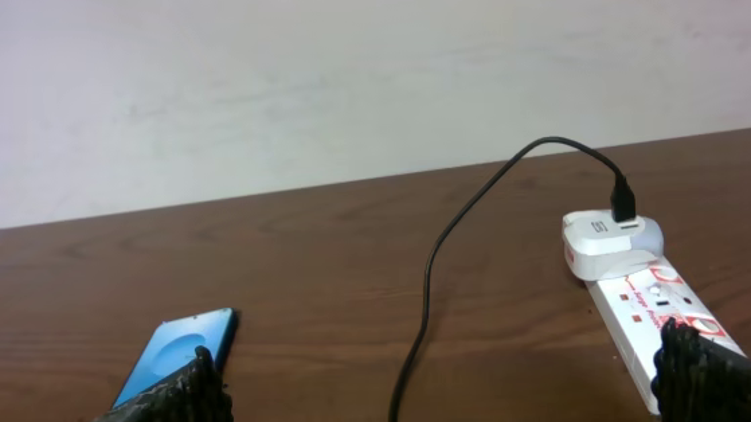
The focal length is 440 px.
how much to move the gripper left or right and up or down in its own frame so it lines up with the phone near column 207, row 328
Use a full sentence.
It's 19.4 cm left and 17.0 cm down in the gripper's frame.
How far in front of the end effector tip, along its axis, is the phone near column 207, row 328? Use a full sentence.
Depth-wise, along the approach, the phone near column 207, row 328 lies in front of the fingers by 23.6 cm.
